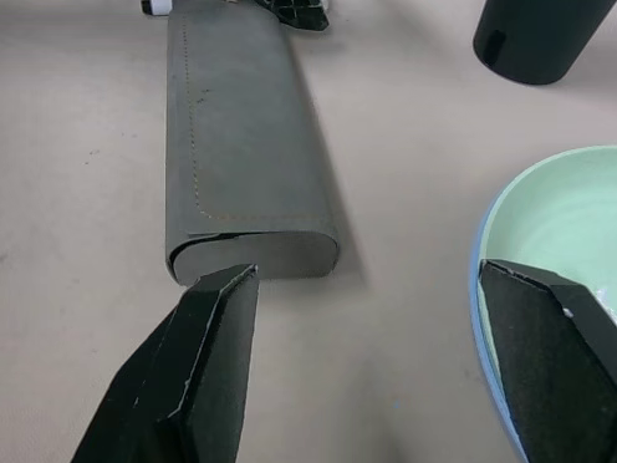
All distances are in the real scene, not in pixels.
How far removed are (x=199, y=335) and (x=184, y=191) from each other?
100 millimetres

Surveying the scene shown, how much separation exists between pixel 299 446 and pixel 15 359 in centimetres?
8.9

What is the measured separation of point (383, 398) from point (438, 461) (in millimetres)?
23

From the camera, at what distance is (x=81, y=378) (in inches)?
5.70

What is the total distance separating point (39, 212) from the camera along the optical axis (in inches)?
7.05

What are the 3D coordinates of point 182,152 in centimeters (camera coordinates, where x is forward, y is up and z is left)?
(17.4, 2.8, 4.5)

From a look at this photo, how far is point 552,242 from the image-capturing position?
18.6cm

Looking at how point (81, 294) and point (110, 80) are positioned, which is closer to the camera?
point (81, 294)

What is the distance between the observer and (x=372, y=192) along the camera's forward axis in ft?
0.678

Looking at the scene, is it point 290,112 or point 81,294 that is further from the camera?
point 290,112

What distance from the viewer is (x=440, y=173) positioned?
0.710 ft

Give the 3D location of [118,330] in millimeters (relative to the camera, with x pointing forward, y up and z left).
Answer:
(156, -32, 61)

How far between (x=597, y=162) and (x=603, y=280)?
47 mm

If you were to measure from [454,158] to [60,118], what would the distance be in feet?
0.577

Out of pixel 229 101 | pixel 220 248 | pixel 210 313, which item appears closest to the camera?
pixel 210 313

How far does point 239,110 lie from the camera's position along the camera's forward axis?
0.194 meters

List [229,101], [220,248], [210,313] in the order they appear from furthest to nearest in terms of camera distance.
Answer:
[229,101], [220,248], [210,313]

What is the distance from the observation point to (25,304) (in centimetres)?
15.7

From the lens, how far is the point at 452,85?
25.7 cm

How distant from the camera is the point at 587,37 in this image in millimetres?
255

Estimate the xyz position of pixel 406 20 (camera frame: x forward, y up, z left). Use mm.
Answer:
(292, 128, -59)

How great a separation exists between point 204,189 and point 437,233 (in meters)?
0.094

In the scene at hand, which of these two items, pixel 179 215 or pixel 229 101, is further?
pixel 229 101
